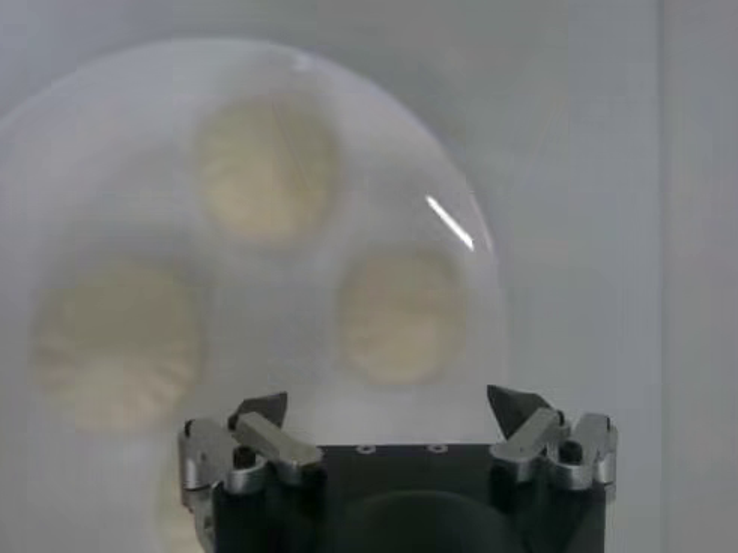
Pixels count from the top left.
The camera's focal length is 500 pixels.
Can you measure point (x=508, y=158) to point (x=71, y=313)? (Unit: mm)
Approx. 299 mm.
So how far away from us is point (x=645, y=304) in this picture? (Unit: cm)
Approx. 41.3 cm.
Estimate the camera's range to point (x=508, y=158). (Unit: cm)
Approx. 36.7 cm.
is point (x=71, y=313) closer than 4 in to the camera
No.
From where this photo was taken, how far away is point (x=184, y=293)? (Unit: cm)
Approx. 26.8 cm.
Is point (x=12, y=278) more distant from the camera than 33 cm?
No.
